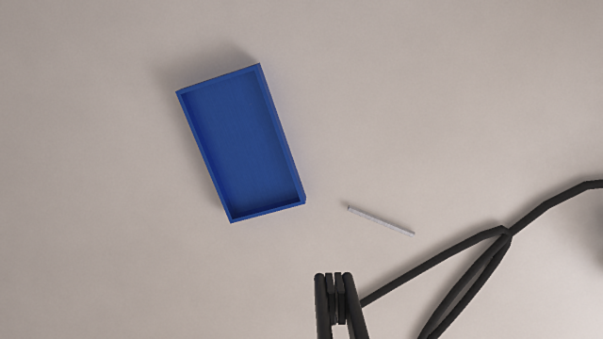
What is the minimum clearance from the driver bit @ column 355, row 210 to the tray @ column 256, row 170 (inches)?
1
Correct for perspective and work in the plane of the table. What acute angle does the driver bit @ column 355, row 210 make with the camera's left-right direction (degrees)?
23
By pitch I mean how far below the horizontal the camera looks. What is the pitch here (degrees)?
69
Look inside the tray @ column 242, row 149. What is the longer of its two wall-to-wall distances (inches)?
4
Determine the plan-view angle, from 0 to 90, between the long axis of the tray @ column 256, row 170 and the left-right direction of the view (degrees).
72
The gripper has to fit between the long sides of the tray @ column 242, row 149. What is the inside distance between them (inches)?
2
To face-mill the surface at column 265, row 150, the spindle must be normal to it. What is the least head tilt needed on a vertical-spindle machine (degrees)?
0
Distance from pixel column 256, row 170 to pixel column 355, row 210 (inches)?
3
